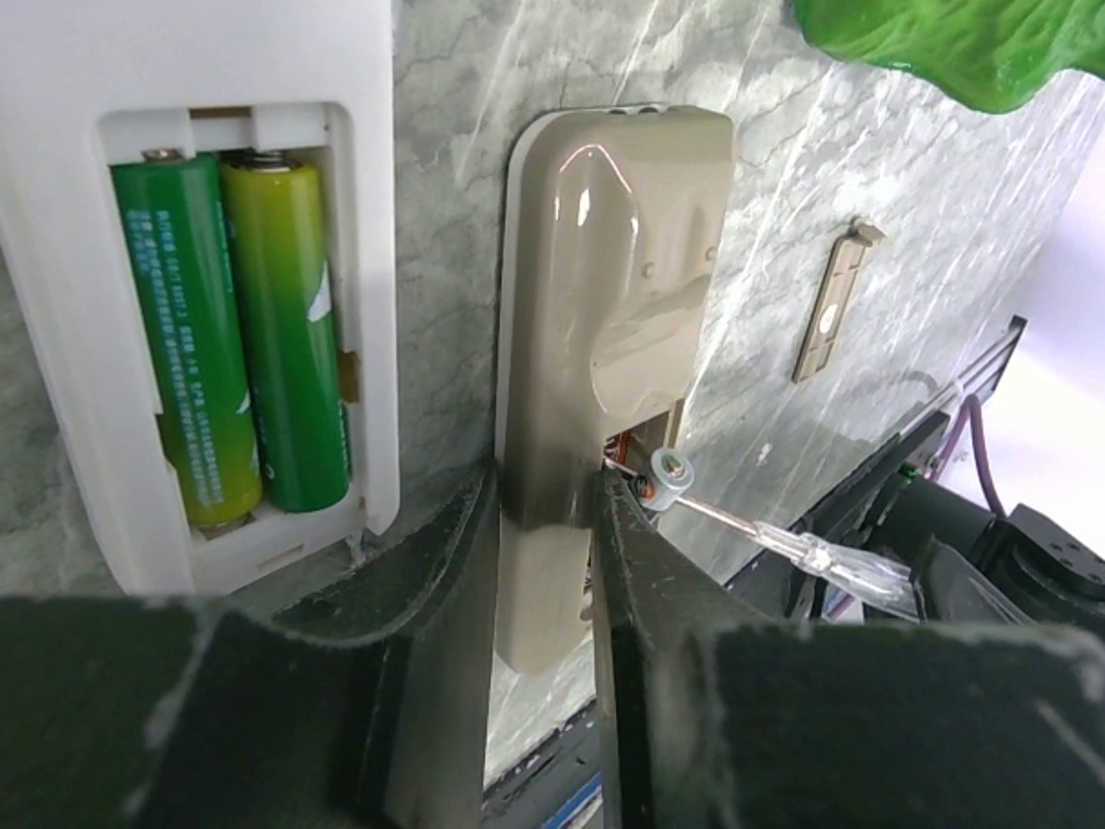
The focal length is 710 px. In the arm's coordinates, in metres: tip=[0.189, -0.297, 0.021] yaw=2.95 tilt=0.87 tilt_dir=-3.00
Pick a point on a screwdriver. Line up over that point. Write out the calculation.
Screwdriver: at (866, 575)
Where the gripper would land: (550, 481)
Error right in the image ~ 0.062 m
Error up in the image ~ -0.043 m
Image right, in the arm's axes = (cos(yaw), sin(yaw)) = (cos(2.95), sin(2.95)) = (-0.982, 0.190)
Image up, in the arm's axes = (-sin(yaw), cos(yaw)) = (-0.190, -0.982)
Move = error right * image right + error up * image up = 0.062 * (-0.982, 0.190) + (-0.043) * (-0.190, -0.982) = (-0.053, 0.054) m
Target = tip + move = (0.189, -0.297) + (-0.053, 0.054) = (0.136, -0.243) m
Length of the move = sqrt((-0.053)**2 + 0.054**2) = 0.076 m
Lined up before the move (within 0.02 m)? 0.076 >= 0.02, so no
